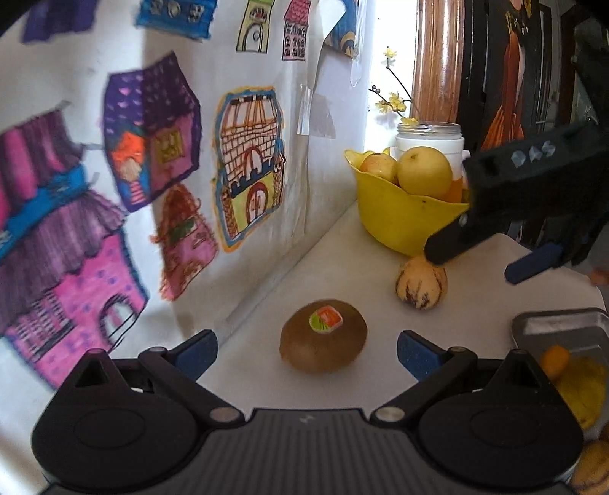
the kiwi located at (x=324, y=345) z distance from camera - 181 millimeters
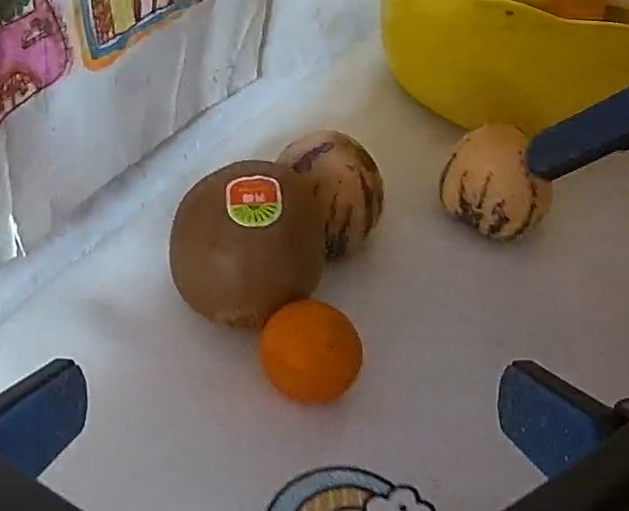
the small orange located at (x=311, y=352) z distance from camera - 199 millimeters
